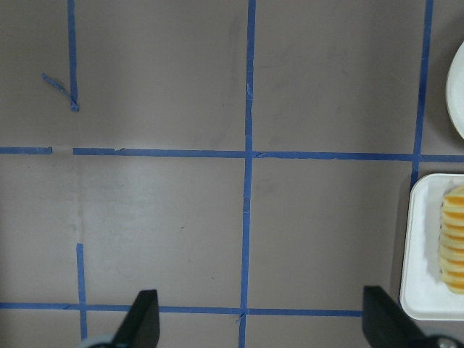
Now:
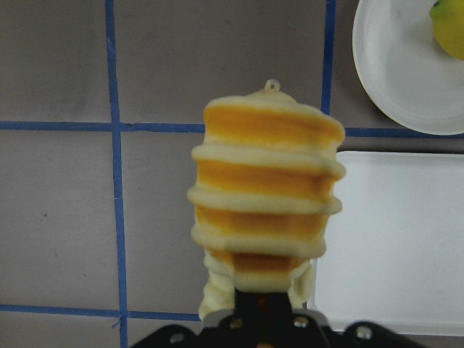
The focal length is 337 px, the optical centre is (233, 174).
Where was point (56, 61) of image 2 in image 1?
[203, 102]
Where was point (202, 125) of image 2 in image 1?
[320, 153]
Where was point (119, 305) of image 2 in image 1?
[240, 304]
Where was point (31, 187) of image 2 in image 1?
[173, 204]
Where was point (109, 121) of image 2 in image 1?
[244, 149]
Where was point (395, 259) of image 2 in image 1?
out of view
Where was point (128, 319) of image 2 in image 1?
[248, 315]
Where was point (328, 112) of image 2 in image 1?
[420, 142]
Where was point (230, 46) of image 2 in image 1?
[345, 91]
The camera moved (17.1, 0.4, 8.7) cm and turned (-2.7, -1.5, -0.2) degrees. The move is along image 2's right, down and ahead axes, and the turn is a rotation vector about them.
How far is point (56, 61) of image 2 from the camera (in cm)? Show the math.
Match in image 1: (203, 102)
Lens distortion: small
Corrected for the turn = (203, 102) rotated by (2.7, 1.5, 0.2) degrees = (212, 85)
Shift in x = 212 - 56 = 156 px
Pixels from centre = 212 - 233 = -21 px
Depth = (focal length × move right - pixels from centre × move ahead) / shift = (337 × 17.1 - (-21) × 8.7) / 156 = (5762.7 - (-182.7)) / 156 = 5945.4 / 156 = 38.1 cm
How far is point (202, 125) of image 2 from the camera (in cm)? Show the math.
Match in image 1: (320, 153)
Lens distortion: small
Corrected for the turn = (320, 153) rotated by (2.7, 1.5, 0.2) degrees = (330, 137)
Shift in x = 330 - 202 = 128 px
Pixels from centre = 330 - 233 = 97 px
Depth = (focal length × move right - pixels from centre × move ahead) / shift = (337 × 17.1 - 97 × 8.7) / 128 = (5762.7 - 843.9) / 128 = 4918.8 / 128 = 38.4 cm
